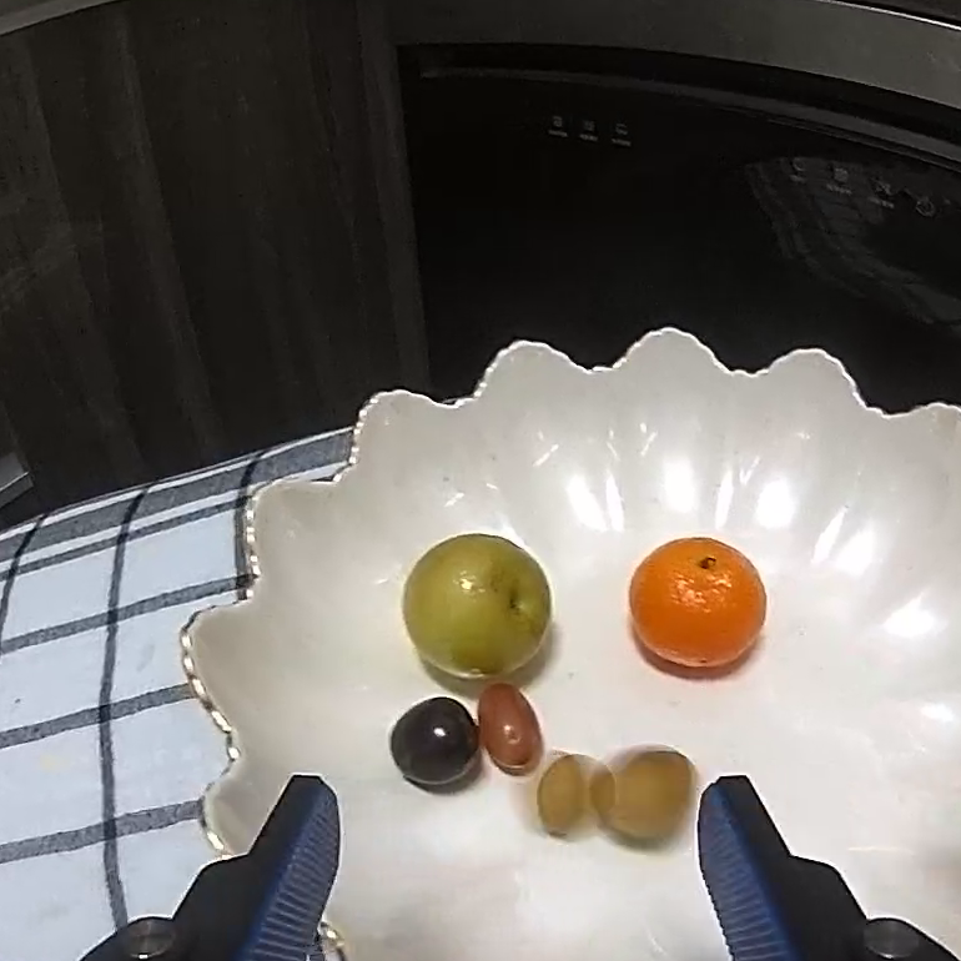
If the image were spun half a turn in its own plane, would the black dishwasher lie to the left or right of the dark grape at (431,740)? Left.
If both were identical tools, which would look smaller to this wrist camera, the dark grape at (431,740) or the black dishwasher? The black dishwasher.
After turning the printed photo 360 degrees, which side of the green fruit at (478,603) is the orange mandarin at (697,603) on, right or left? Right.
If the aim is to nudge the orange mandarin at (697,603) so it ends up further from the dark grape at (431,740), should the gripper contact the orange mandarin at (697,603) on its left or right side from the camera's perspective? Left.
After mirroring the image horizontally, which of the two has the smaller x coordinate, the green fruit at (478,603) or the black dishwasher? The black dishwasher.
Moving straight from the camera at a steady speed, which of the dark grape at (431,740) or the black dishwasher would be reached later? The black dishwasher.
